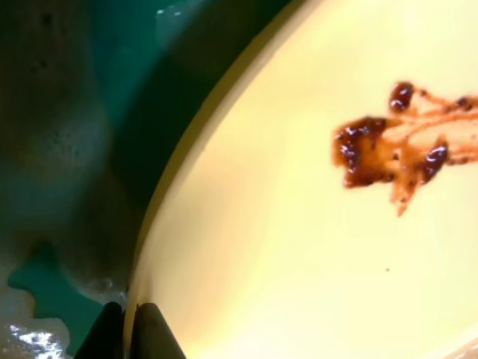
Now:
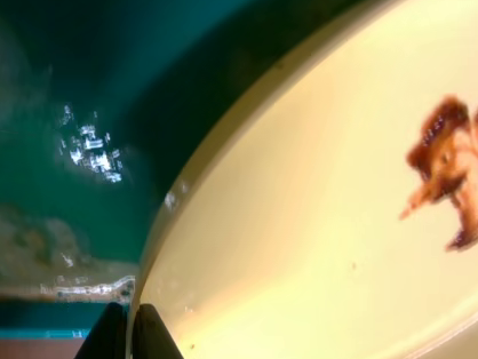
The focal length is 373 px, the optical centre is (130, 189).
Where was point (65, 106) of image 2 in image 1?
moved
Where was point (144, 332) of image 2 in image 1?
on the gripper
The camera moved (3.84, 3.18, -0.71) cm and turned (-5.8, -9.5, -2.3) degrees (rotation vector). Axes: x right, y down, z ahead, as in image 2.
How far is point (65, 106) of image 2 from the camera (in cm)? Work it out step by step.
Match in image 1: it moved, so can't triangulate
Depth by eye ≈ 10.9 cm
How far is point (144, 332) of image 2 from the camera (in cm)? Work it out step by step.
Match in image 1: it moves with the camera, so can't triangulate
Depth by eye ≈ 7.6 cm
